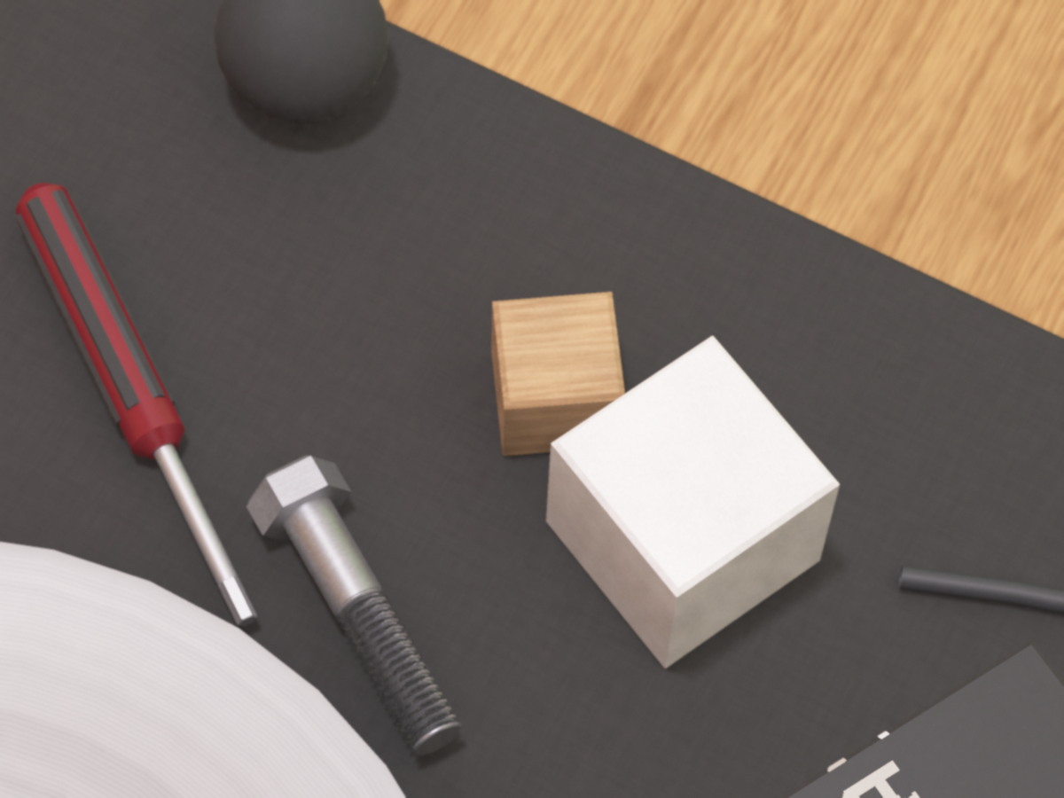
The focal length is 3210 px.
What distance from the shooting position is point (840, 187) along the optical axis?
161.2 cm

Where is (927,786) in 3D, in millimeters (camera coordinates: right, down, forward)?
(58, 56, 468)

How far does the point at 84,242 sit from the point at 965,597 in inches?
8.31

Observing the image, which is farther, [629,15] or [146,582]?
[629,15]

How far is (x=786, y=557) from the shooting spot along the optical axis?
684 millimetres

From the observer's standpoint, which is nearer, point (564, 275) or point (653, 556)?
point (653, 556)

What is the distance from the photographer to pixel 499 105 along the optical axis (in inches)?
29.64

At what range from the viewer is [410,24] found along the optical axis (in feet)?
5.410

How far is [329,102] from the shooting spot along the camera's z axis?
727 mm

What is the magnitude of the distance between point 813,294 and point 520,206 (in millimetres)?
70

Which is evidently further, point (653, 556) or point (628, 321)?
point (628, 321)

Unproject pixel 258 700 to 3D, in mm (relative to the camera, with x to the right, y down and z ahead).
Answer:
(-57, 63, 667)

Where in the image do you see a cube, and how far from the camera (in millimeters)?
[552, 366], 694 millimeters

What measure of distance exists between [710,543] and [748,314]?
0.088 m

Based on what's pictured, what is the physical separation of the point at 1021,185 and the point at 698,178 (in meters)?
0.896

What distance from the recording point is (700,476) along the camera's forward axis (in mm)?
665

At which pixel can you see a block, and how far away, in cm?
[689,500], 66.3 cm

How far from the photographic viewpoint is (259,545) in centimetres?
70.3

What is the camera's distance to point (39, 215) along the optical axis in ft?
2.370
